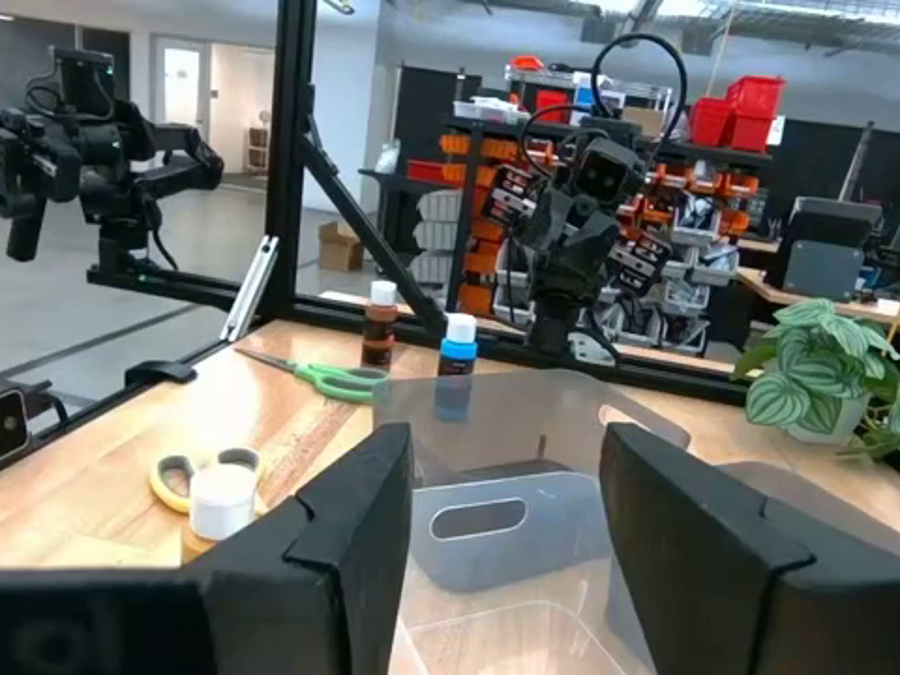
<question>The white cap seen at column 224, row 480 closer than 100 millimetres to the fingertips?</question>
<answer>No.</answer>
